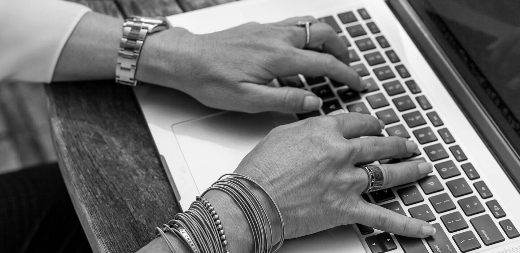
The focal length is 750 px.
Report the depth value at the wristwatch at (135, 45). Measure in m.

roughly 0.665 metres

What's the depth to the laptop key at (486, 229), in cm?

roughly 58.6 centimetres

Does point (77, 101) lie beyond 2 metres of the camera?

nope

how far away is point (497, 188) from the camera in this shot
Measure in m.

roughly 0.612 metres

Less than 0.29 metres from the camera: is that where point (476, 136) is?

nope

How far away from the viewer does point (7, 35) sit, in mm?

roughly 655 millimetres

